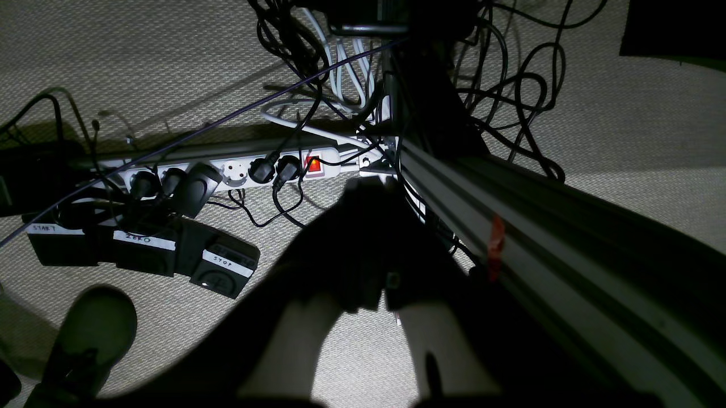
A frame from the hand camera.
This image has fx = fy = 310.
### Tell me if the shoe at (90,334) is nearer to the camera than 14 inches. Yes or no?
no

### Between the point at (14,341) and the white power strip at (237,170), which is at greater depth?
The point at (14,341), I'd say.

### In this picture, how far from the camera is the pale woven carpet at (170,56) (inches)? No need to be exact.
The camera is 19 inches from the pale woven carpet at (170,56).

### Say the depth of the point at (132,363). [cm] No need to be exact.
Roughly 67 centimetres from the viewpoint.

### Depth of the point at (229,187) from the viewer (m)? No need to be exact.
Looks like 0.48 metres.

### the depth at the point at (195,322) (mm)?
The point at (195,322) sits about 654 millimetres away.

